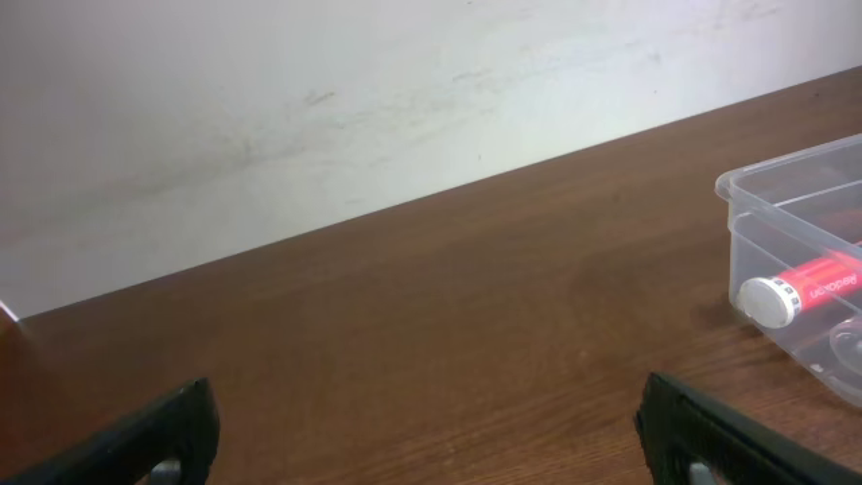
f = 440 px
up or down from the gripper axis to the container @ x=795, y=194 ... down
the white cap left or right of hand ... right
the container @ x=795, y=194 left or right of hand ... right
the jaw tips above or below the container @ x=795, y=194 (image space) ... below
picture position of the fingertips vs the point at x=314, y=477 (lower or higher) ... higher
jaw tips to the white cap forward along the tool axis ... 6.5 inches
